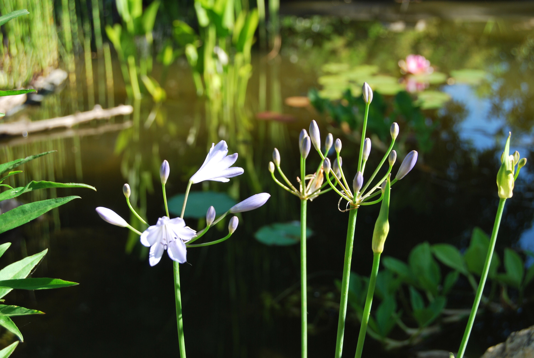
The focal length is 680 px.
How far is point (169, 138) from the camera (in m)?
1.77
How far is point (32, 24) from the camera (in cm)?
194.0
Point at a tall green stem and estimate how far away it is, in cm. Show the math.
Pixel: (345, 281)
Endpoints: (338, 357), (353, 210)
Apparent size = √((353 − 338)² + (357 − 210)²) = 148 px
Actual size ≈ 12.7 cm
Depth = focal length × actual size / apparent size = 680 × 12.7 / 148 = 58.4 cm
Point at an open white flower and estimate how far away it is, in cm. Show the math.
Pixel: (167, 239)
Endpoints: (144, 245), (192, 229)
Apparent size = √((192 − 144)² + (245 − 229)²) = 51 px
Actual size ≈ 3.7 cm
Depth = focal length × actual size / apparent size = 680 × 3.7 / 51 = 49.3 cm
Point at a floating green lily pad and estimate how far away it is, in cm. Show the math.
Pixel: (201, 204)
Endpoints: (169, 206), (235, 201)
Apparent size = √((235 − 169)² + (206 − 201)²) = 66 px
Actual size ≈ 13.3 cm
Depth = focal length × actual size / apparent size = 680 × 13.3 / 66 = 137.0 cm
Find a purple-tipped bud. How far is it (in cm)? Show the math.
Pixel: (250, 203)
Endpoints: (229, 211), (270, 195)
Apparent size = √((270 − 229)² + (211 − 195)²) = 44 px
Actual size ≈ 3.5 cm
Depth = focal length × actual size / apparent size = 680 × 3.5 / 44 = 54.1 cm
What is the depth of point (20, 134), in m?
1.71
